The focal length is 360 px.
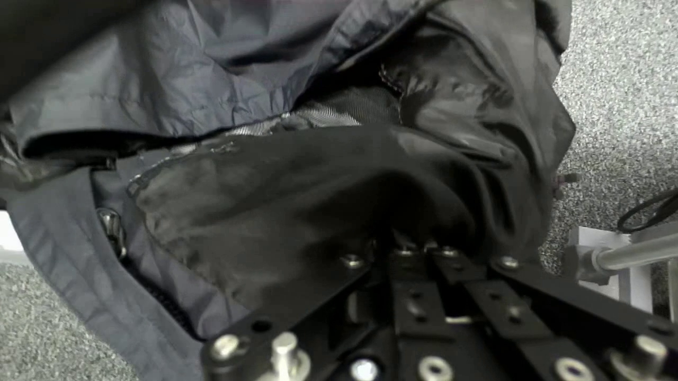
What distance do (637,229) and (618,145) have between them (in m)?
0.268

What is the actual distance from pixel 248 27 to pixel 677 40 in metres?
1.297

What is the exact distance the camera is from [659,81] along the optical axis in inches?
39.20

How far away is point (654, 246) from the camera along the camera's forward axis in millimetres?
585

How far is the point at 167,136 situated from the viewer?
1.027ft

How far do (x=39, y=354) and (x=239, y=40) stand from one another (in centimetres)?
106.5

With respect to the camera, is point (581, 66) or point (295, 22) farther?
point (581, 66)

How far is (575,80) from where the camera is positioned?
102.0 centimetres

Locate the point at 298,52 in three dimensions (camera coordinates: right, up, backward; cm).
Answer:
(-3.0, 11.9, -31.3)

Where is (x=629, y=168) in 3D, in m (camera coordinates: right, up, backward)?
(0.758, 0.055, -0.929)

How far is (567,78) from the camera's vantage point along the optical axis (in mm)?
1025

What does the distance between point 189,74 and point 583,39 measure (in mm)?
1178

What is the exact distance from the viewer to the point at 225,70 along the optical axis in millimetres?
336

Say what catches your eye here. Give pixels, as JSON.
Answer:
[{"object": "silvery metal zip", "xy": [110, 232]}]

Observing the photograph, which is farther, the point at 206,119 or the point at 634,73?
the point at 634,73

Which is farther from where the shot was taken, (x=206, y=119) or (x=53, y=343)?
(x=53, y=343)

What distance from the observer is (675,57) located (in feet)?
3.323

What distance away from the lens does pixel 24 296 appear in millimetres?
986
